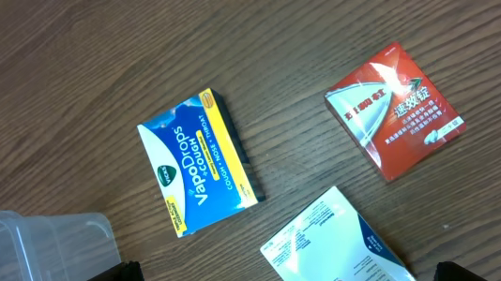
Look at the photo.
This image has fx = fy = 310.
### Is the box at pixel (197, 155) at a distance of at most 410 mm from the gripper's fingertips, in a straight line?
Yes.

### In the picture, is the container at pixel (49, 252) further left or further right than the box at pixel (197, 155)?
left

### Along the gripper's pointing axis, does a displacement of 200 mm leave the fingertips short of the plane level with the container at pixel (49, 252)?
No.

### Toward the box at pixel (197, 155), does the container at pixel (49, 252) need to move up or down in the image?
up

